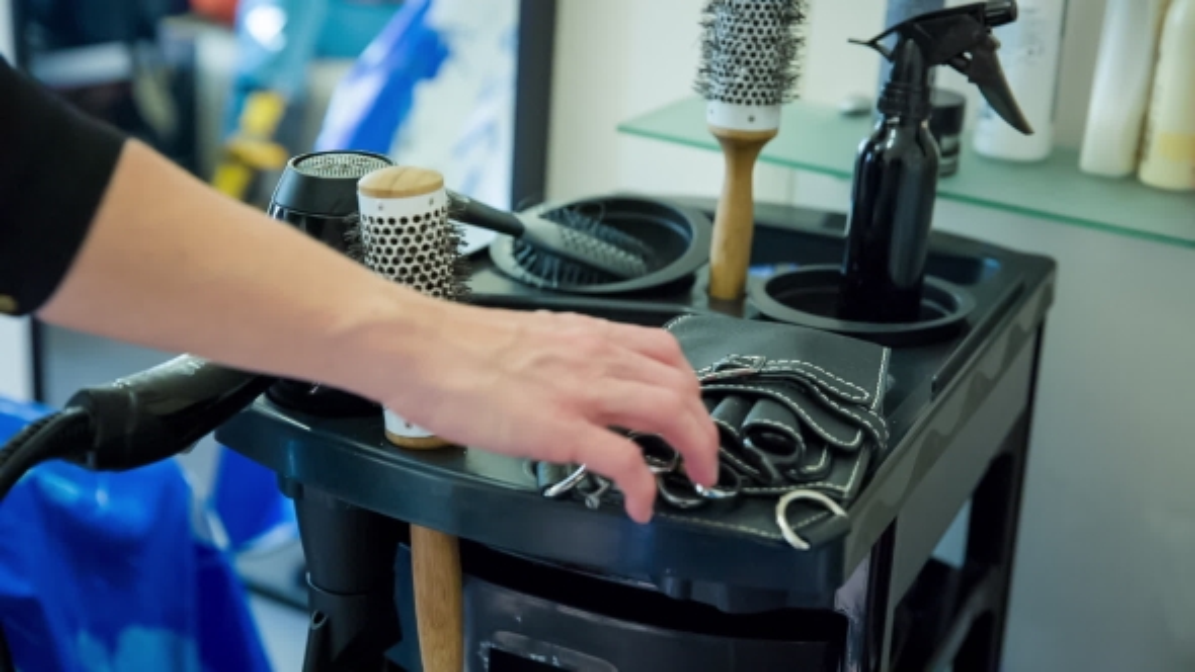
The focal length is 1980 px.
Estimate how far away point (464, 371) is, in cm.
84.2
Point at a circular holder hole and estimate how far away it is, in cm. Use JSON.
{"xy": [823, 308], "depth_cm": 114.8}
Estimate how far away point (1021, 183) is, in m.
1.259
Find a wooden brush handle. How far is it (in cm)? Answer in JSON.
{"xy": [734, 213], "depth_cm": 112.1}
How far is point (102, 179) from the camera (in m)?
0.801
